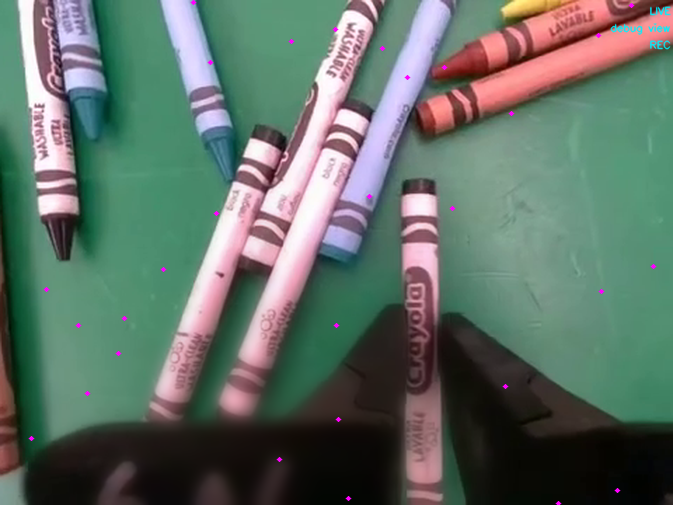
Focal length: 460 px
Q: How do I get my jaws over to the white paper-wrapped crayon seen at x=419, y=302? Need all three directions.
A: 3 mm left, 8 mm up, 0 mm back.
